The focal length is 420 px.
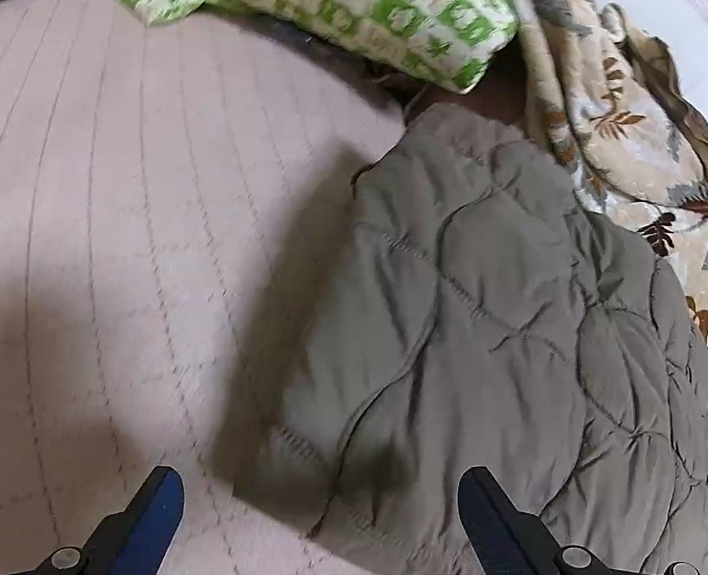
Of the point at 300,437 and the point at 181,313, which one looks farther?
the point at 181,313

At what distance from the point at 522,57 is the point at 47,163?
41.7 centimetres

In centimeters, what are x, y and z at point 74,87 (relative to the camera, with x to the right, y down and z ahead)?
(-20.9, -16.9, 24.7)

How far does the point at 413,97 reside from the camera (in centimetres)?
49.7

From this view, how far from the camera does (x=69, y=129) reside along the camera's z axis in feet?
0.73

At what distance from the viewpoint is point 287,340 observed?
0.22m

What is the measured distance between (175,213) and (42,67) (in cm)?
21.4

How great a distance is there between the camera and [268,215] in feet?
0.87

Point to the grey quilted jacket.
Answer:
(502, 341)

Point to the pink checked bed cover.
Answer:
(20, 246)

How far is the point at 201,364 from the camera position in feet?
0.60

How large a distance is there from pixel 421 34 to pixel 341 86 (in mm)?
123

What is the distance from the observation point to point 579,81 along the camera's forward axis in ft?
1.16

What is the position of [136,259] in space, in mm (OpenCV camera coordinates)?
(-112, -18, 197)

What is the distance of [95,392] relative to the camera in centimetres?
14.9

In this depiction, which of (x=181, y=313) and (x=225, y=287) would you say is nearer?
(x=181, y=313)

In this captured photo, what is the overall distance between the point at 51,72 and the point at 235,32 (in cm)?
20.6

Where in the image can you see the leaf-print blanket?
(664, 192)

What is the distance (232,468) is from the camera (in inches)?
6.46

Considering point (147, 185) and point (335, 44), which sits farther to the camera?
point (335, 44)
